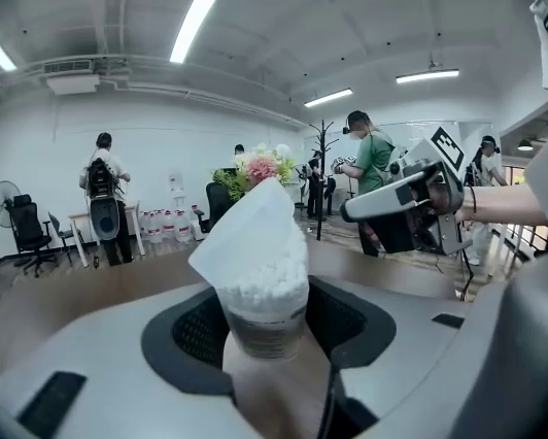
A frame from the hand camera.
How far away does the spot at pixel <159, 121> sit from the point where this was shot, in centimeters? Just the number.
217.0
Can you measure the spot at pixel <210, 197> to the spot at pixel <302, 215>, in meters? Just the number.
2.717
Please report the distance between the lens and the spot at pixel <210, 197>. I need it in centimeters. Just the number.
154.6
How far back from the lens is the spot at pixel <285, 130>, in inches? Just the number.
174.7
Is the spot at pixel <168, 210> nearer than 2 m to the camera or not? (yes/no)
no
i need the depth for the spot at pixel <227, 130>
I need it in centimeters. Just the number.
316.0
